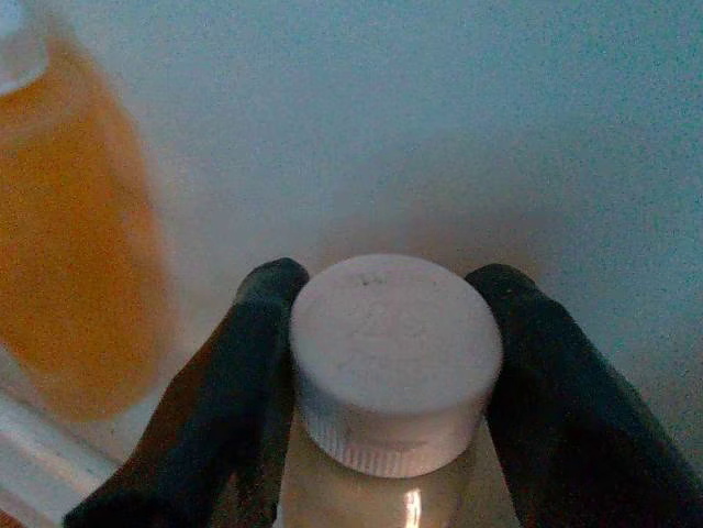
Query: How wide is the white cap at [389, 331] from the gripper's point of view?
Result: ~3.2 cm.
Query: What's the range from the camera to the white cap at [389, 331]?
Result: ~7.2 cm.
